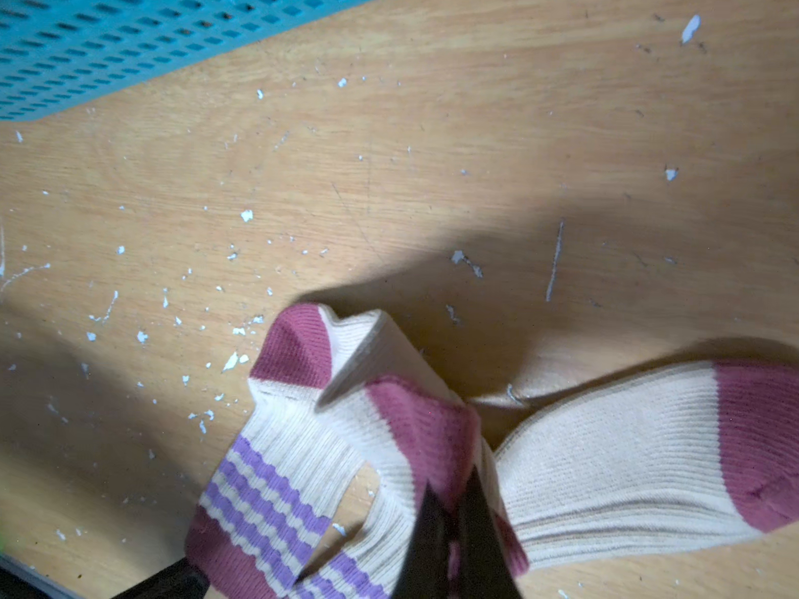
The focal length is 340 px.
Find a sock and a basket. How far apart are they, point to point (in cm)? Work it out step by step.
Sock: pixel (689, 457), depth: about 13.1 cm
Basket: pixel (43, 48), depth: about 13.6 cm
Offset across the image: about 29.4 cm
Depth offset = 13.6 - 13.1 = 0.5 cm
Total distance = sqrt(offset across the image^2 + depth offset^2) = sqrt(29.4^2 + 0.5^2) = 29.4 cm
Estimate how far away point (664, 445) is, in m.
0.14
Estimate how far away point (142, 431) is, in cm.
23.1
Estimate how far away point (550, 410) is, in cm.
14.6
